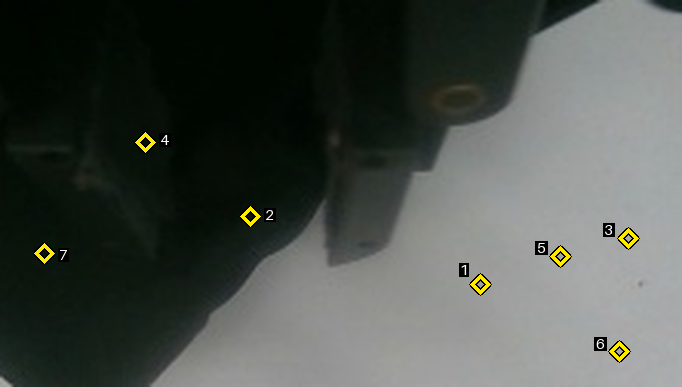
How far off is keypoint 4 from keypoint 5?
7.5 centimeters
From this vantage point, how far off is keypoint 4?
8.5 centimeters
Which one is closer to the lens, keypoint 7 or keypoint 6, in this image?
Keypoint 7
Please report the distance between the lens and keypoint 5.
12.0 centimeters
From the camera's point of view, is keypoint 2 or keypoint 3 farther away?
Keypoint 3
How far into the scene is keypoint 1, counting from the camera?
12.2 centimeters
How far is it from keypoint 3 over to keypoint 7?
9.8 centimeters
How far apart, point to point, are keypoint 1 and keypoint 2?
4.8 centimeters
